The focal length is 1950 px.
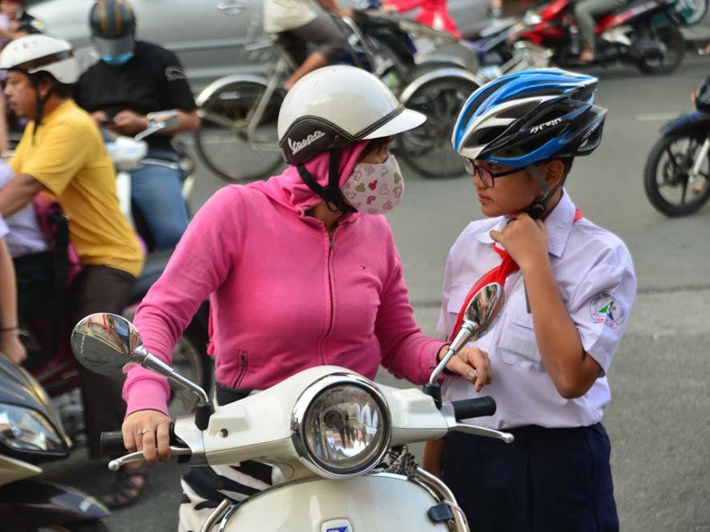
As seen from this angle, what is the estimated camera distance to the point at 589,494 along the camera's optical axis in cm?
458

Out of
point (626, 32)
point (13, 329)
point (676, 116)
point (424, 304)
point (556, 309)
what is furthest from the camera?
point (626, 32)

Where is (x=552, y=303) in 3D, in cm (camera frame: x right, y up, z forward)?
(43, -8, 425)

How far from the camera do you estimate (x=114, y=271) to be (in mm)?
8023

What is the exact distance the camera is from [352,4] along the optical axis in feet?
61.4

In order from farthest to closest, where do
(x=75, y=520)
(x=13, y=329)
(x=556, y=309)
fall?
(x=13, y=329), (x=75, y=520), (x=556, y=309)

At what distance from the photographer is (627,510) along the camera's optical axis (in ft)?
24.5

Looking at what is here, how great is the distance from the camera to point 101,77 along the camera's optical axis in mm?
10778

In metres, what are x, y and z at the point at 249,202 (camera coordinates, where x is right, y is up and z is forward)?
(-0.24, 0.14, 4.49)

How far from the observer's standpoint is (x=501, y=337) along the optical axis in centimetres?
450

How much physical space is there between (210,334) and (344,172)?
63 centimetres

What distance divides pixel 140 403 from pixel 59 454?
197 centimetres

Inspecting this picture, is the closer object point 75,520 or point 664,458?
point 75,520

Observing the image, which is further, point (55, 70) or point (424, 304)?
point (424, 304)

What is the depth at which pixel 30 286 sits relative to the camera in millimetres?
7918

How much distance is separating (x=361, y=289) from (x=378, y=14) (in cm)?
1274

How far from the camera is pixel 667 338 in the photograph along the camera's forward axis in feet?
34.2

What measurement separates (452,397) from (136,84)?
637 centimetres

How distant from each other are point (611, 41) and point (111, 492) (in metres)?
16.0

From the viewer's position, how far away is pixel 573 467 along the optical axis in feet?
14.9

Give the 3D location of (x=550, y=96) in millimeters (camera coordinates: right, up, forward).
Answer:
(435, 378, 4345)

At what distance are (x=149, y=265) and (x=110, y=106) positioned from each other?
2397 millimetres

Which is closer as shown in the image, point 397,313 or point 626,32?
point 397,313
